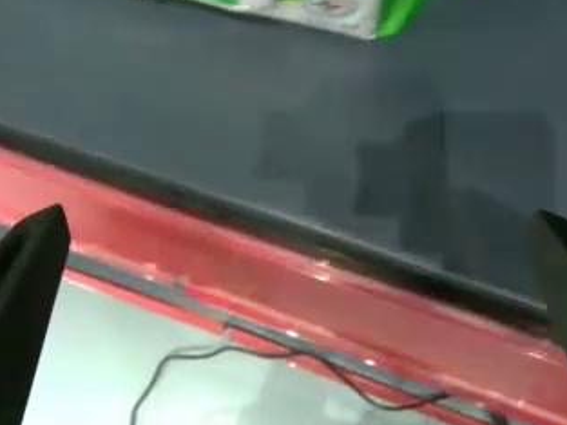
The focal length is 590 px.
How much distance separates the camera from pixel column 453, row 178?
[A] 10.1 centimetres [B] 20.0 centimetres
[B] 20.0 centimetres
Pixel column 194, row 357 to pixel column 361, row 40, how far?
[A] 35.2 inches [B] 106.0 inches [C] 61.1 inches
[A] 35.2 inches
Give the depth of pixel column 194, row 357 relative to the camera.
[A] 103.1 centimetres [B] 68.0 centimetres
[A] 103.1 centimetres
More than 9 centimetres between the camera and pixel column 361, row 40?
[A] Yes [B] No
[A] Yes
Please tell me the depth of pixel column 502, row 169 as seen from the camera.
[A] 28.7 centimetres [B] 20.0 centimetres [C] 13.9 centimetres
[B] 20.0 centimetres
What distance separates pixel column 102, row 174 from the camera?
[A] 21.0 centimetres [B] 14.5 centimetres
[A] 21.0 centimetres
